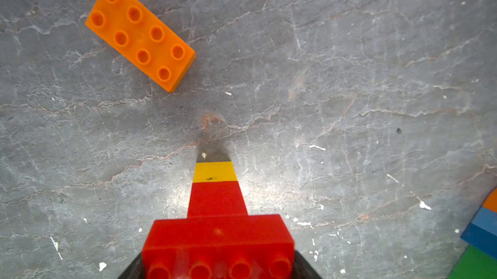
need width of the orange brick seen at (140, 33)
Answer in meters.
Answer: 0.032 m.
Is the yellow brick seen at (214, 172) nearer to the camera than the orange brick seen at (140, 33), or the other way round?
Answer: The orange brick.
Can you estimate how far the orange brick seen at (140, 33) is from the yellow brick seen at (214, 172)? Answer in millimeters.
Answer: 103 mm.
